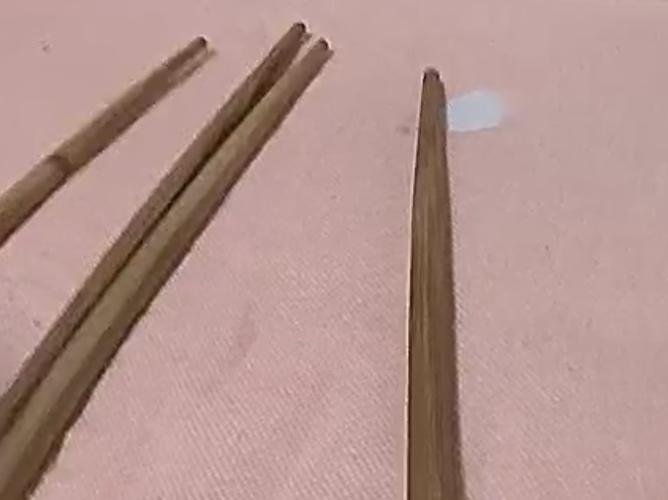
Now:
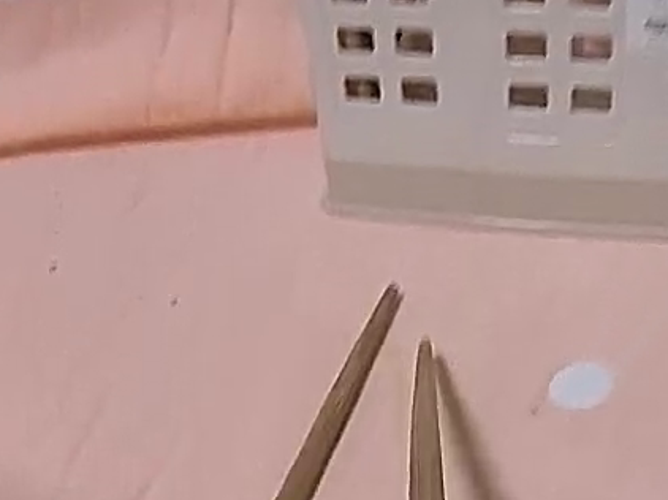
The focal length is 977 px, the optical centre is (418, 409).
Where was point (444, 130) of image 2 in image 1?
out of view
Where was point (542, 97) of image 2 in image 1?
out of view
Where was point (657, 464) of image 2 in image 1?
[545, 187]
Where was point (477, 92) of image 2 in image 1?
out of view
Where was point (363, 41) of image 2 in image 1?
out of view
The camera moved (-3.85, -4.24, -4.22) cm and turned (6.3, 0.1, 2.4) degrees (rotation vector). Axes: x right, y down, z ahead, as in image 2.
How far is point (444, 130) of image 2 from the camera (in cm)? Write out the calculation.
In image 1: out of view, so can't triangulate
Depth ≈ 34.1 cm
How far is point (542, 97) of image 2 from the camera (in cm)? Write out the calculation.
In image 1: out of view, so can't triangulate
Depth ≈ 32.3 cm
